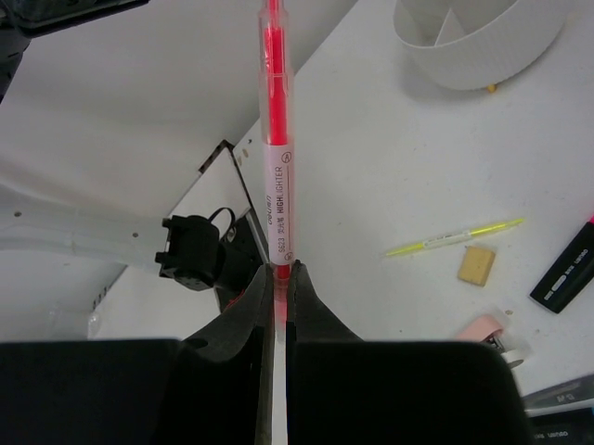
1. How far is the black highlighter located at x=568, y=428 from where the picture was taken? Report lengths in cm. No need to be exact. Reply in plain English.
Roughly 25 cm.
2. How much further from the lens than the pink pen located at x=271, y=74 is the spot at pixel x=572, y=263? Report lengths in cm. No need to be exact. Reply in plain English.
17 cm more distance.
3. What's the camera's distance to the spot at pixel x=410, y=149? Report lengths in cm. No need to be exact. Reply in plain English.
I'd say 43 cm.
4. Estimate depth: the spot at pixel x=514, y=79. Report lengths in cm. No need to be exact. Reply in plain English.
37 cm from the camera.
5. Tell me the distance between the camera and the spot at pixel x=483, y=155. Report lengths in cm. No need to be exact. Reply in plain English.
That's 37 cm.
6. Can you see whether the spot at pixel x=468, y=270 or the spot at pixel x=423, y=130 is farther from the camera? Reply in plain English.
The spot at pixel x=423, y=130.
